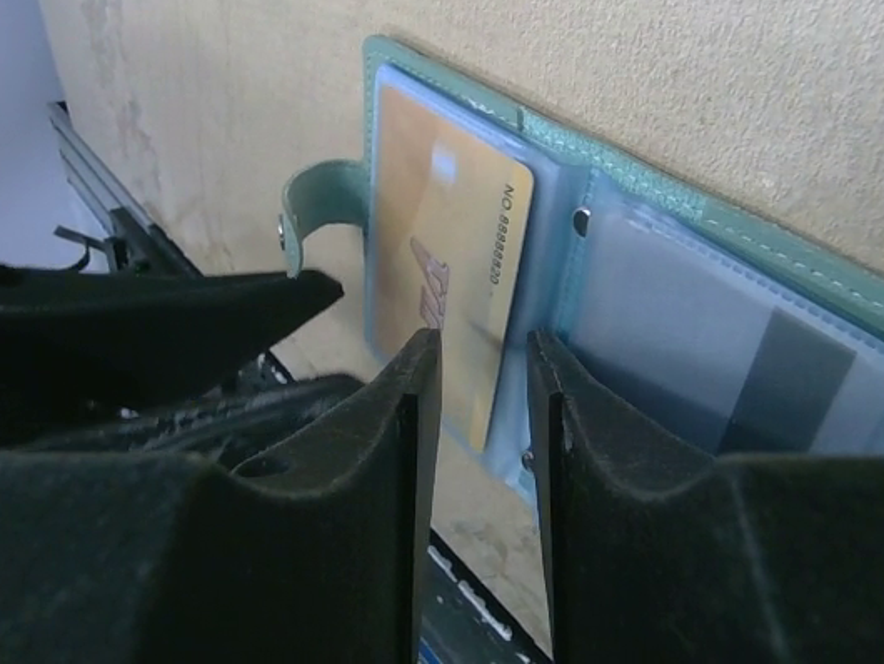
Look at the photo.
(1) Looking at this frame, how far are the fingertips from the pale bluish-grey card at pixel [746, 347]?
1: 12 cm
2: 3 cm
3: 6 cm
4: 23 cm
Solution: 3
